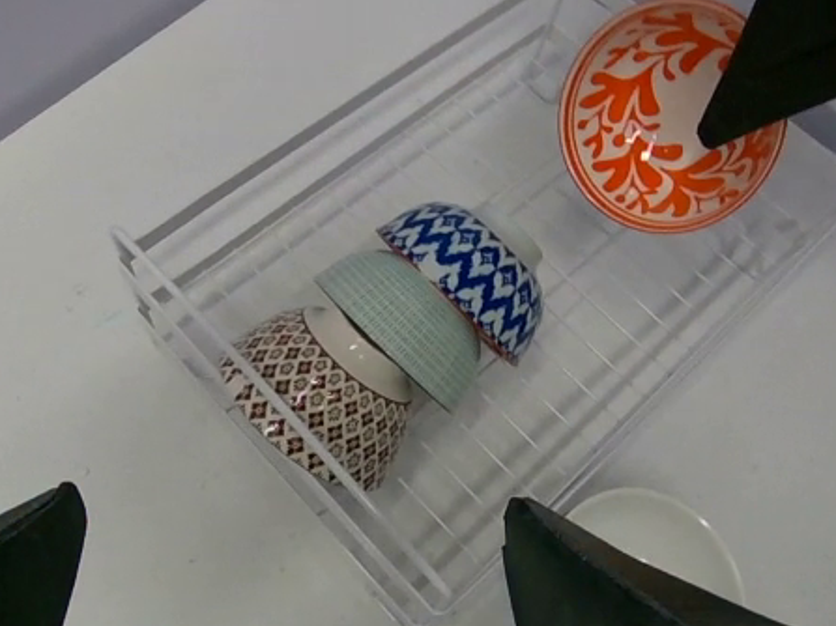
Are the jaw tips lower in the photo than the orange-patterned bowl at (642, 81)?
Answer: Yes
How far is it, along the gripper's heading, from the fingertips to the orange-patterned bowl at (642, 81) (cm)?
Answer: ~28.6 cm
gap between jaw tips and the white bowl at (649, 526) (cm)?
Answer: ~35.2 cm
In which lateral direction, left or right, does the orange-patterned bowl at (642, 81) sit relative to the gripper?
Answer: Right
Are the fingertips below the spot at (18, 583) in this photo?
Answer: No
